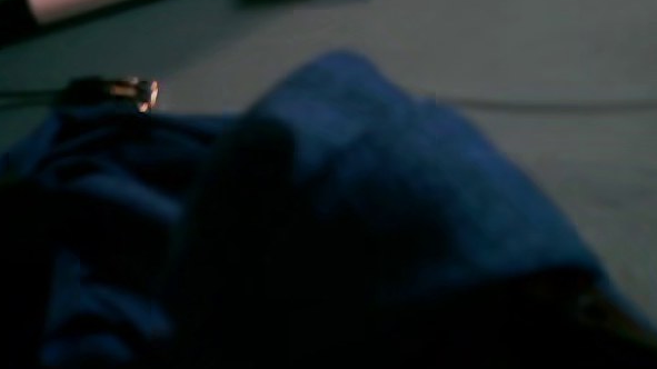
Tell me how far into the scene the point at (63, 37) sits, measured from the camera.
11.4 inches
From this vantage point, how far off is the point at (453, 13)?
11.7 inches
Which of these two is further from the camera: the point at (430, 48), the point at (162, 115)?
the point at (430, 48)
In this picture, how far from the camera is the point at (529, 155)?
10.6 inches
